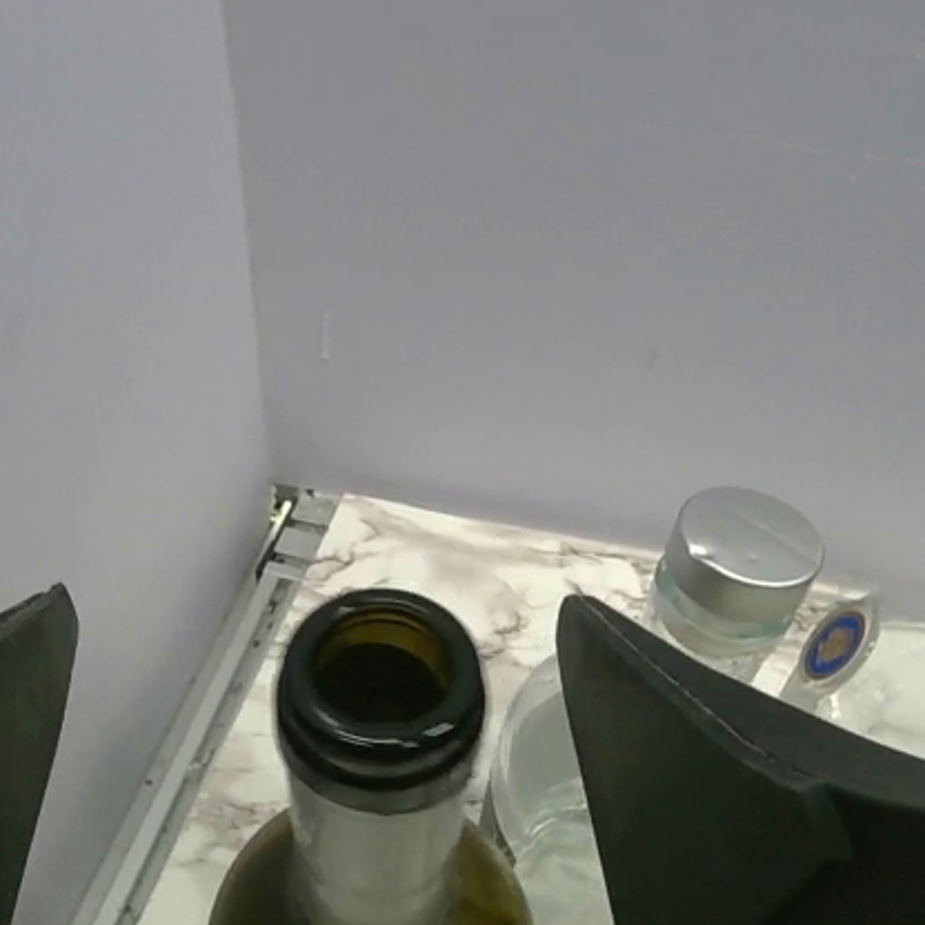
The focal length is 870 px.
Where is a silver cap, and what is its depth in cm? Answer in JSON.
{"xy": [743, 552], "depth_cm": 19.7}
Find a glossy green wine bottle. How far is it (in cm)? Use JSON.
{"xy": [370, 912], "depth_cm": 13.8}
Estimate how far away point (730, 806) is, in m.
0.084
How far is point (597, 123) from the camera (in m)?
0.371
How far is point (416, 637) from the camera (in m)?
0.116
